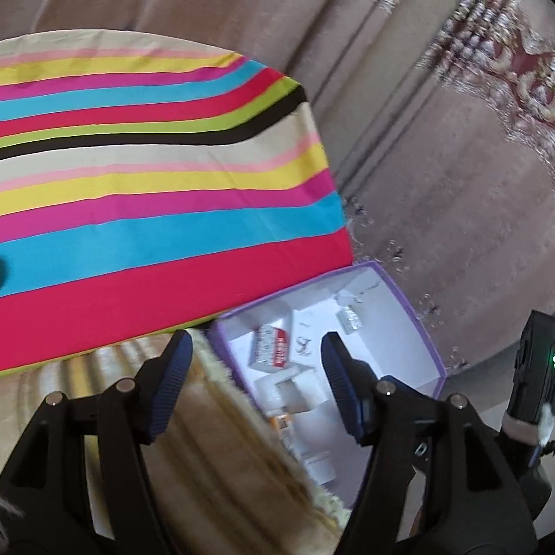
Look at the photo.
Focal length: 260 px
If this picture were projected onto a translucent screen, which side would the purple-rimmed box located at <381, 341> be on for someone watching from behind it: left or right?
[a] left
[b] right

[a]

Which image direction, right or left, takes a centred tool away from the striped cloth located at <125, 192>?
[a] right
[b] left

[a]

